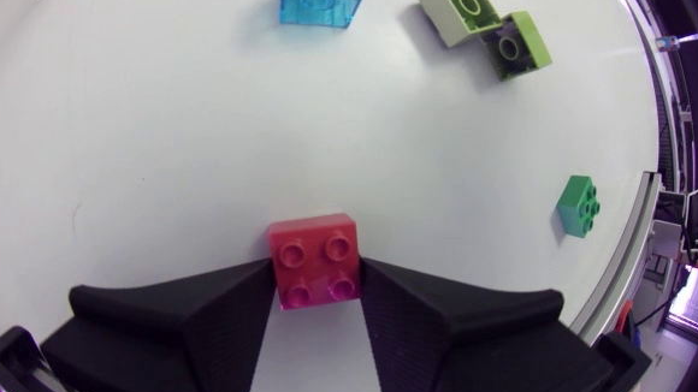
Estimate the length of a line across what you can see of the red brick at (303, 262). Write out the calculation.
Actual size: about 3.1 cm
Endpoints: (274, 267), (357, 255)
Size in the image = sqrt((357 - 274)^2 + (267 - 255)^2) = 84 px
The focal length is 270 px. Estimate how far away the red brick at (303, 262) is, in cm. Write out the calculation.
Distance from the camera = focal length * actual size / size in the image = 270 * 3.1 / 84 = 10.0 cm
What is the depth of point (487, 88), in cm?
12.0
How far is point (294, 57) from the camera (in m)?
0.108
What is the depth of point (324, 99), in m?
0.111
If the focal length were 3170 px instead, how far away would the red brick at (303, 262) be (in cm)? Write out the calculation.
Distance from the camera = focal length * actual size / size in the image = 3170 * 3.1 / 84 = 117.0 cm
